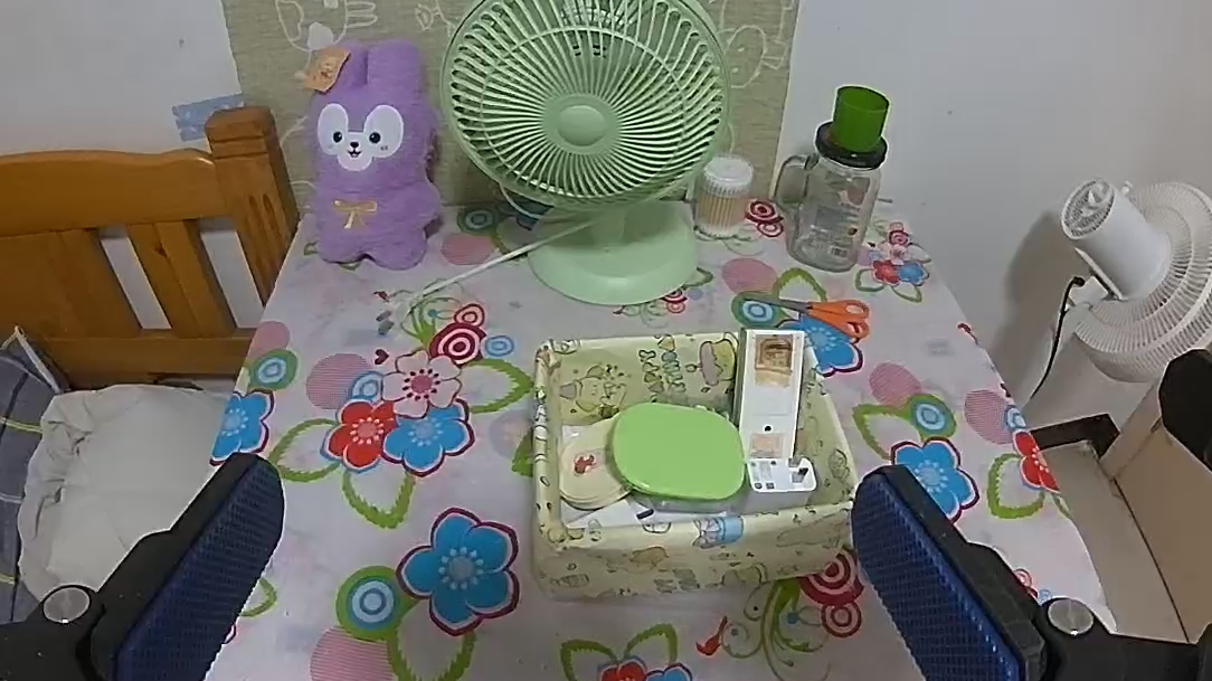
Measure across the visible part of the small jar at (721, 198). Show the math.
Physical size ~ 8.9 cm
Endpoints: (718, 236), (726, 154)
Size in the image = sqrt((726 - 718)**2 + (236 - 154)**2) = 82 px
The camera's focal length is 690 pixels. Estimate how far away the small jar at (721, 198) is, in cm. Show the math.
Depth = focal length * physical size / size in the image = 690 * 8.9 / 82 = 74.9 cm
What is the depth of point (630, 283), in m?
0.648
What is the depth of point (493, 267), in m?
0.690
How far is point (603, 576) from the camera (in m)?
0.389
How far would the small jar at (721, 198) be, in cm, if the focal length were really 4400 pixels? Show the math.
Depth = focal length * physical size / size in the image = 4400 * 8.9 / 82 = 477.6 cm
